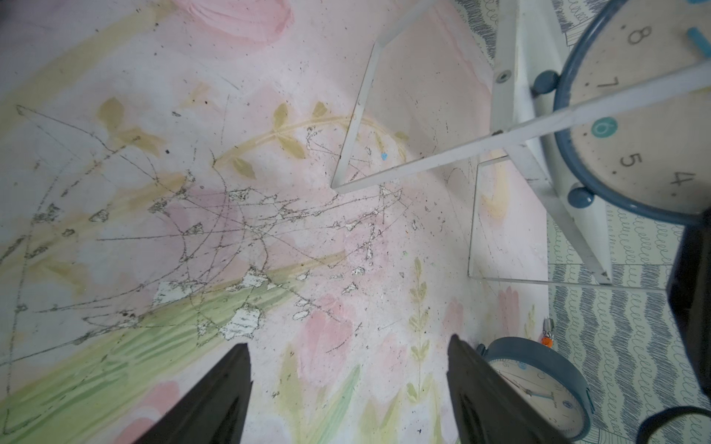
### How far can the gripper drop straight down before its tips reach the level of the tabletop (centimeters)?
12.3

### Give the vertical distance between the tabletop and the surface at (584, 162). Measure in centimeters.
17.8

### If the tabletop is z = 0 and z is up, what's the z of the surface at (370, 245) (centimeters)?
0.0

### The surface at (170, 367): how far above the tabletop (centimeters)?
0.0

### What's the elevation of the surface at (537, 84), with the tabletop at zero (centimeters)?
16.5

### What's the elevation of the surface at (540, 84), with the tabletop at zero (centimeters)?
16.6

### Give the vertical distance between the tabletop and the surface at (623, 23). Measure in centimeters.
20.2

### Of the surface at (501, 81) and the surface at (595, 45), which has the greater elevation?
surface at (595, 45)

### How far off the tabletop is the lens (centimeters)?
20.3

